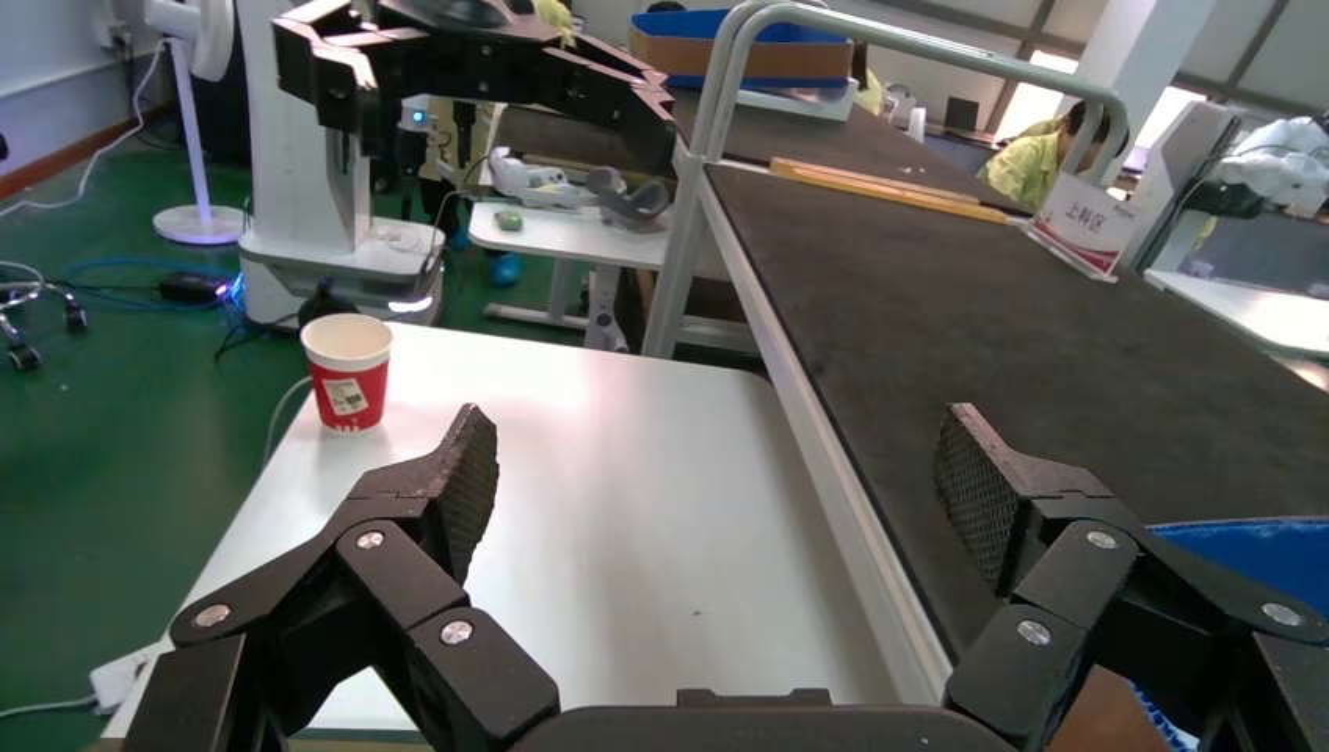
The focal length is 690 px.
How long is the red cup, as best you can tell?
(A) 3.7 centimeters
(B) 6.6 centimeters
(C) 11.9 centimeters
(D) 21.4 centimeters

C

